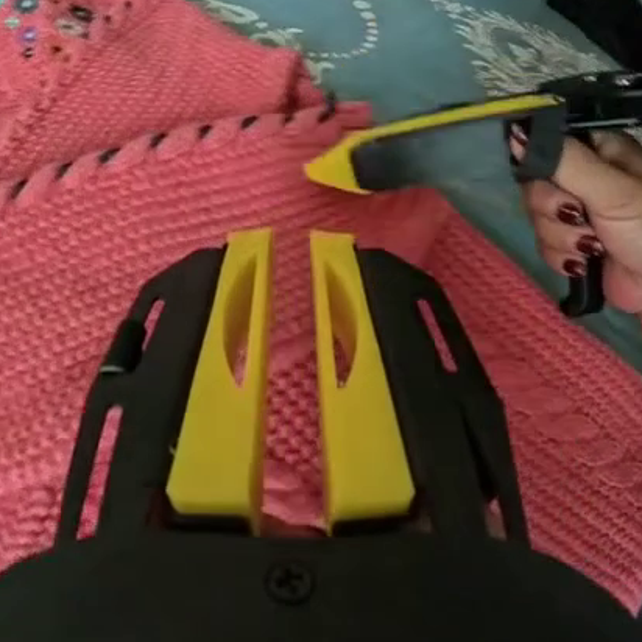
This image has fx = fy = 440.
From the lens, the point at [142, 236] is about 20 centimeters away.
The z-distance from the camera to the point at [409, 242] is 26 centimeters.
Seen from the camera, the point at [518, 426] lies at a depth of 25 centimeters.
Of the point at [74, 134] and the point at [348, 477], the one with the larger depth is the point at [74, 134].
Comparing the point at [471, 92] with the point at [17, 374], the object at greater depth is the point at [471, 92].
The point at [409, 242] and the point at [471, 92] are 25 centimeters apart.
